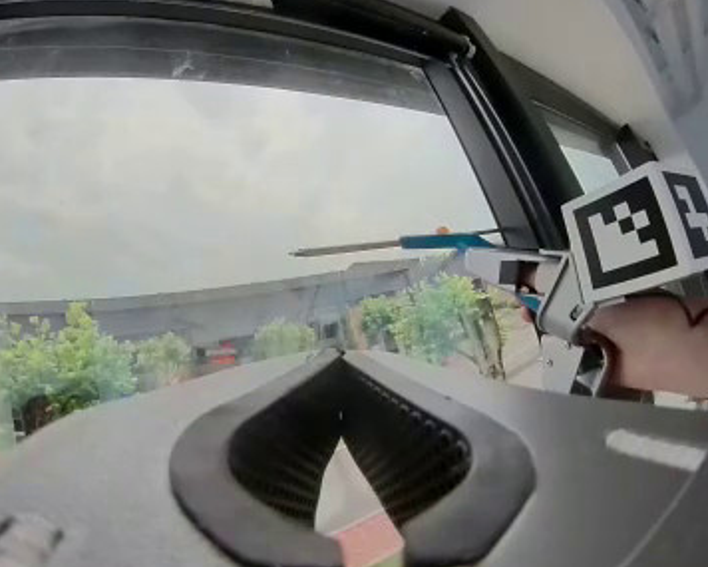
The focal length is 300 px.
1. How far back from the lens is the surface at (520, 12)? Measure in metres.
0.467 m
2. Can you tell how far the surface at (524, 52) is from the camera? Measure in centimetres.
61.0 cm
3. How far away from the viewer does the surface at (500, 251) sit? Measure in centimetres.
24.4 cm
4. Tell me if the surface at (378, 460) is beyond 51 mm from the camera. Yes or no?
yes
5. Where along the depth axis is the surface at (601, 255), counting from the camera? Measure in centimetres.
14.9 cm
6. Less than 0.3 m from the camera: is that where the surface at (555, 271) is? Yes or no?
yes
